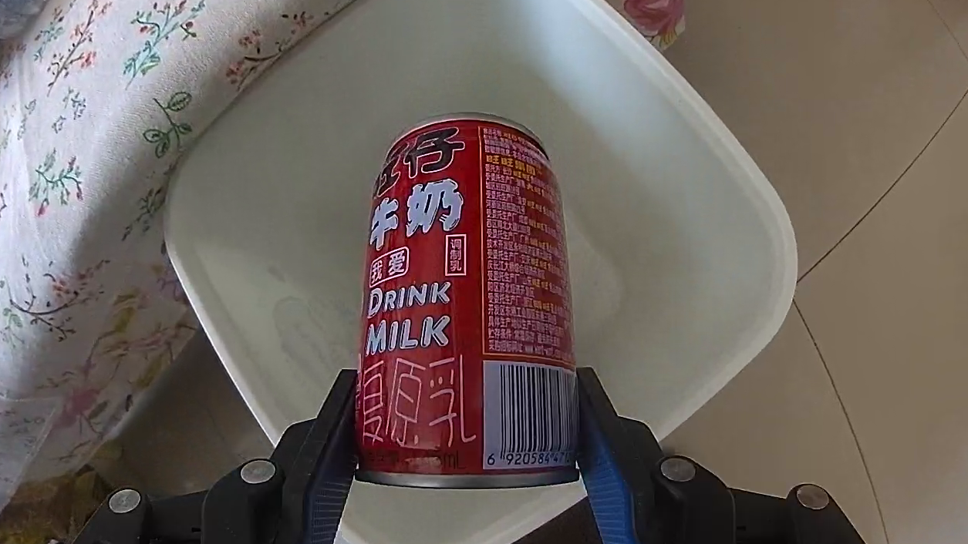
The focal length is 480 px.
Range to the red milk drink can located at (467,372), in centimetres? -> 8.7
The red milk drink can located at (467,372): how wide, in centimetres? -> 4.6
